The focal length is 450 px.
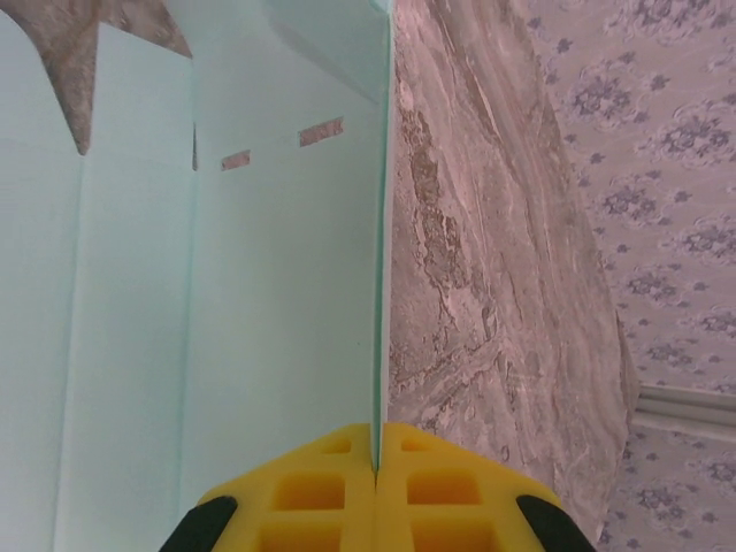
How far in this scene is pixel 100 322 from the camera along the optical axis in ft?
0.51

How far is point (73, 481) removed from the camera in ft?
0.49

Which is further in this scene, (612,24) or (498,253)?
(612,24)

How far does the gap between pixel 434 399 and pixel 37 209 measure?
22.7 centimetres

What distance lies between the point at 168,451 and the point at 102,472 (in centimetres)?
2.2

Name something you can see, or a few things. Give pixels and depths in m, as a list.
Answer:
- marbled desk (483, 265): 0.328 m
- paper box (276, 288): 0.162 m

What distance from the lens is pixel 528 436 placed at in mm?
369

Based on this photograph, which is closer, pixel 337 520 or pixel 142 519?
pixel 337 520

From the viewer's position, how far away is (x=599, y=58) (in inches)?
15.52

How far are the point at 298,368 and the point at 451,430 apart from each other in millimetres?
176

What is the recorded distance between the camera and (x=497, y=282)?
340mm

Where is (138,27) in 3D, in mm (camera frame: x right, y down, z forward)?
(-87, -94, 167)

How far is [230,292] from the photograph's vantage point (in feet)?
0.56

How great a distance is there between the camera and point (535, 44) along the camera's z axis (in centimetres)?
40.8

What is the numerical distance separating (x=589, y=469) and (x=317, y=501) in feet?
1.57

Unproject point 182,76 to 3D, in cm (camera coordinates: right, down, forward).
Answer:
(-7.5, -8.0, 17.8)

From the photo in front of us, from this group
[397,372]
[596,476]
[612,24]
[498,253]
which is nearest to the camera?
[397,372]

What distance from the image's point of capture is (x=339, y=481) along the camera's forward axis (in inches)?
2.79
